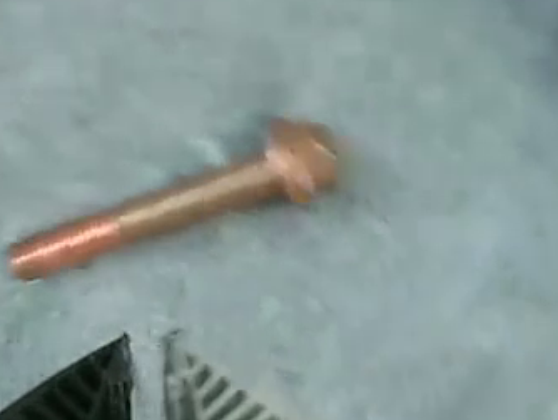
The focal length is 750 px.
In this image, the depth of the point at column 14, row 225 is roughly 0.168 m.
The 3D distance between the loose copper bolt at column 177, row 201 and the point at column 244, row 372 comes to 0.046 m.
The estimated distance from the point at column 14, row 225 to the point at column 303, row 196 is 0.067 m.
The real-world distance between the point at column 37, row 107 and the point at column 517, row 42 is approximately 0.099 m.
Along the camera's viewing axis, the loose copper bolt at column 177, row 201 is 0.164 m out.
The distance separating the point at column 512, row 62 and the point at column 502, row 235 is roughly 0.036 m.
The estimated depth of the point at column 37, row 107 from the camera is 0.161 m.
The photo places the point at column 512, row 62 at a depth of 0.159 m.
